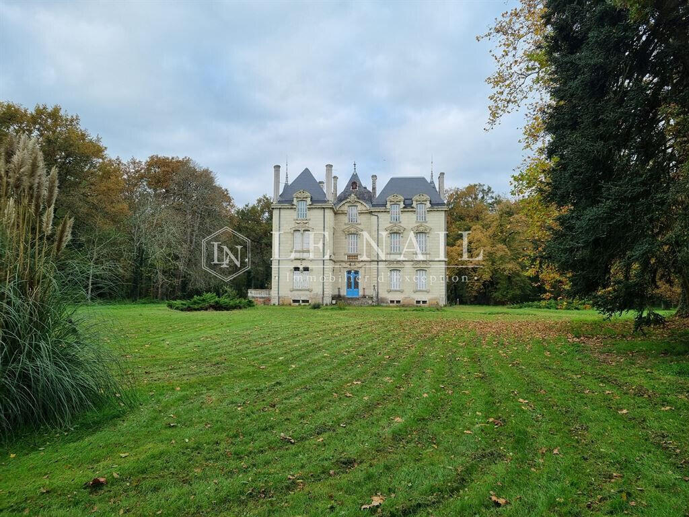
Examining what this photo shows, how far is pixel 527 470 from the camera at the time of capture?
3.30 metres

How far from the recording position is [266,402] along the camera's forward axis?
4.87 metres

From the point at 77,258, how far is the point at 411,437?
4226 millimetres

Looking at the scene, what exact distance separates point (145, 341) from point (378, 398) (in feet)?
20.3

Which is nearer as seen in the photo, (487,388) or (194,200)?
(487,388)

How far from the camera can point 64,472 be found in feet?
10.3

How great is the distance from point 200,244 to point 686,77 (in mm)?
29639

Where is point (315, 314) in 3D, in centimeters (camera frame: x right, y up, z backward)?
(-134, -264, -1850)

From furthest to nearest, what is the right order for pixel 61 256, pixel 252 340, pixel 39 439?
pixel 252 340, pixel 61 256, pixel 39 439

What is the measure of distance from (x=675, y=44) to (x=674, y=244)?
144 inches

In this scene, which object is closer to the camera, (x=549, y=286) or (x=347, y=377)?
(x=347, y=377)

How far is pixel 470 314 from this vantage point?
67.0 ft

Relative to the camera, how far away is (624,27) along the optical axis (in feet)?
24.7

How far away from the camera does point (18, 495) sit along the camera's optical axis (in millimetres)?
2822

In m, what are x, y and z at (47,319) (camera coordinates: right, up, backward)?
(-2.96, -0.61, -3.92)

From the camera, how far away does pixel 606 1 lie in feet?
24.4

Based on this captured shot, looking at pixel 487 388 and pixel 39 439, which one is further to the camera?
pixel 487 388

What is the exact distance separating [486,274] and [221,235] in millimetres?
21656

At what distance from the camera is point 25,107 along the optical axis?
69.5 feet

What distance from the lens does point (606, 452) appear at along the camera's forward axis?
3561mm

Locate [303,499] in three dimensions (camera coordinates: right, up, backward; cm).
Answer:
(-29, -174, -285)

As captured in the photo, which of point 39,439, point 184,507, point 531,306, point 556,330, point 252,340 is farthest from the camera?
point 531,306

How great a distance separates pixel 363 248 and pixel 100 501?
93.8 ft
